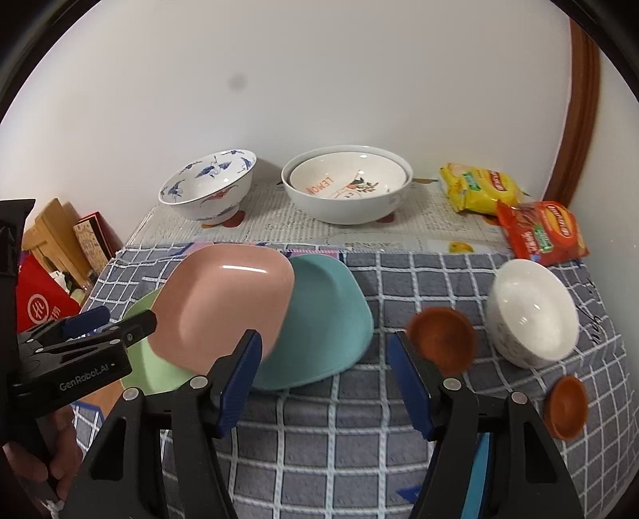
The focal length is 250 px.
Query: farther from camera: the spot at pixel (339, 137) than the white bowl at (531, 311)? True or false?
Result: True
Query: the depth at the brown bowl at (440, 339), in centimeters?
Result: Approximately 21.2 centimeters
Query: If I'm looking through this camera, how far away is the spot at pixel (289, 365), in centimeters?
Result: Approximately 21.8 centimeters
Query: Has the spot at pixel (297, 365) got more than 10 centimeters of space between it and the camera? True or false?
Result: True
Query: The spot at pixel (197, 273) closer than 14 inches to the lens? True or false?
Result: True
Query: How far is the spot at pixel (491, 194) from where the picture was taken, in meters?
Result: Approximately 0.325 meters
